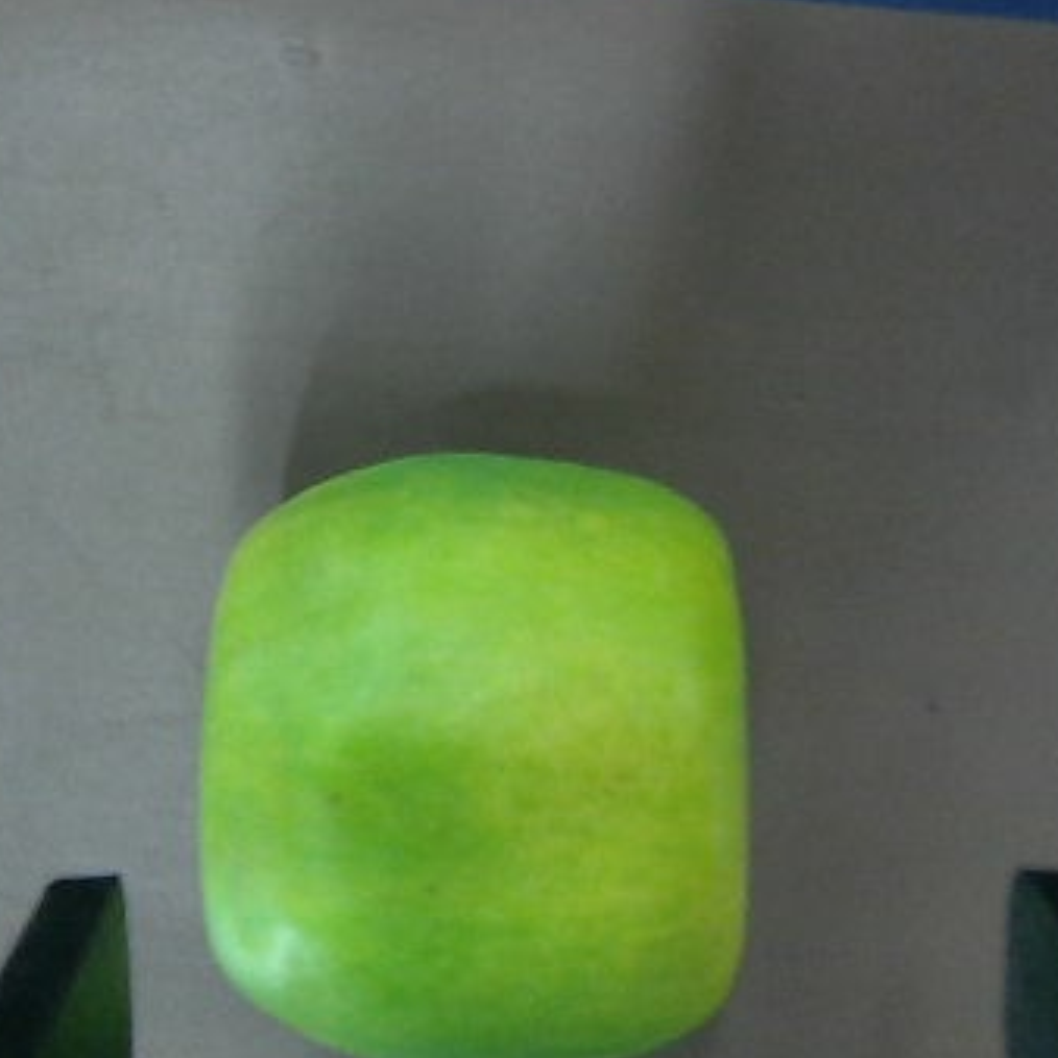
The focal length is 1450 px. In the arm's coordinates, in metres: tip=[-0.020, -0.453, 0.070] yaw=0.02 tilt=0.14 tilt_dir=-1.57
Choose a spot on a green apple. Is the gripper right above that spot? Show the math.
Green apple: at (471, 812)
Where the gripper would land: (574, 891)
Error right in the image ~ -0.011 m
Error up in the image ~ 0.008 m
Image right, in the arm's axes = (cos(yaw), sin(yaw)) = (cos(0.02), sin(0.02)) = (1.000, 0.020)
Image up, in the arm's axes = (-sin(yaw), cos(yaw)) = (-0.020, 1.000)
Move = error right * image right + error up * image up = -0.011 * (1.000, 0.020) + 0.008 * (-0.020, 1.000) = (-0.011, 0.008) m
Goal = tip + move = (-0.020, -0.453) + (-0.011, 0.008) = (-0.031, -0.445) m
Distance to move = sqrt((-0.011)**2 + 0.008**2) = 0.014 m
Lined up (within 0.02 m)? 0.014 < 0.02, so yes
